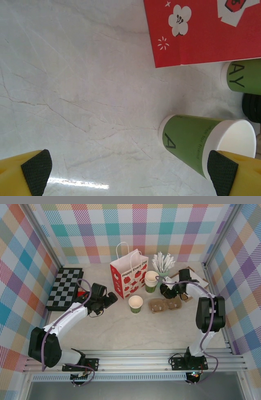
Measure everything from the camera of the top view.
[request] To center the gripper on the cup seen at (192, 141), go left or right? Reply in plain English.
[reply] Should be right.
[request] How far is the cup seen at (192, 141) beyond where the jaws currently end, along the gripper axis? Reply in plain English.
[reply] I'd say 0.089 metres.
